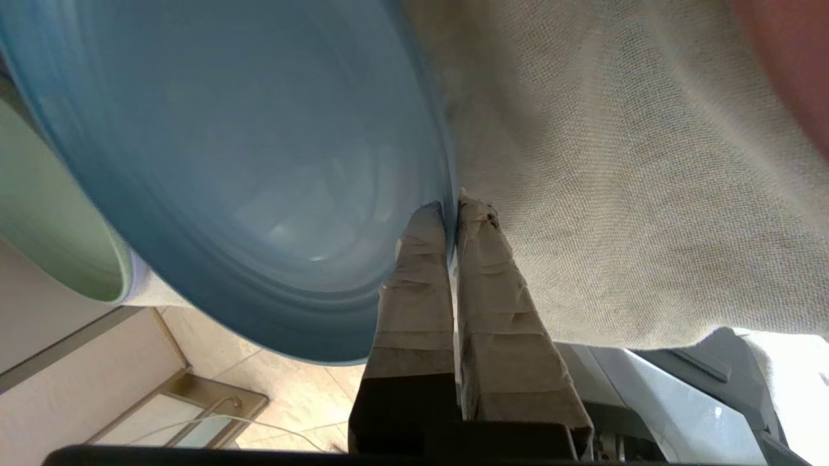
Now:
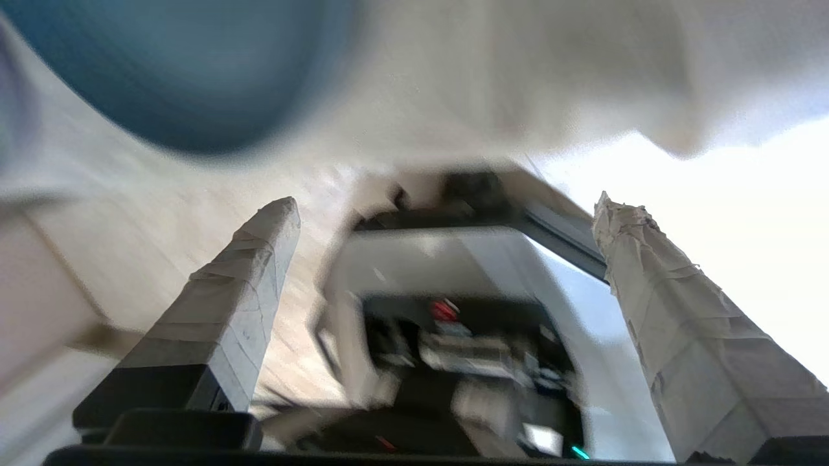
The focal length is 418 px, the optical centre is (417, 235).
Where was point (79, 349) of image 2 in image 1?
[170, 396]
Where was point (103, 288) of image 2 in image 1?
[195, 342]
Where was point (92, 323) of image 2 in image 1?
[183, 374]
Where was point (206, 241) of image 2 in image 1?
hidden
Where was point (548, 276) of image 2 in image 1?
[648, 387]
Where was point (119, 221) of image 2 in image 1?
hidden
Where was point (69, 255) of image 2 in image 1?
[168, 311]
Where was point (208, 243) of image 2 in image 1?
hidden
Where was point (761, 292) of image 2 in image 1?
out of view
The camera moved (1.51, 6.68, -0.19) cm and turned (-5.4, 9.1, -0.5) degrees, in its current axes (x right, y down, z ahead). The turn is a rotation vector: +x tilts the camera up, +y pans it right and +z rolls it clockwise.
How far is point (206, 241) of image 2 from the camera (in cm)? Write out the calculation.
Match in image 1: hidden, so can't triangulate
Depth by eye ≈ 104.7 cm
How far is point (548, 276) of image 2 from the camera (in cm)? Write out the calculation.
Match in image 1: (648, 387)
Lens distortion: small
Without the rotation = (648, 387) rotated by (5.4, -9.1, 0.5) degrees = (562, 337)
Parallax in y = 337 - 276 = 61 px
Pixels from centre = 337 - 235 = 102 px
Depth = (focal length * move down - pixels from centre * move ahead) / parallax = (418 * 6.68 - 102 * (-0.19)) / 61 = (2792.24 - (-19.38)) / 61 = 2811.62 / 61 = 46.1 cm
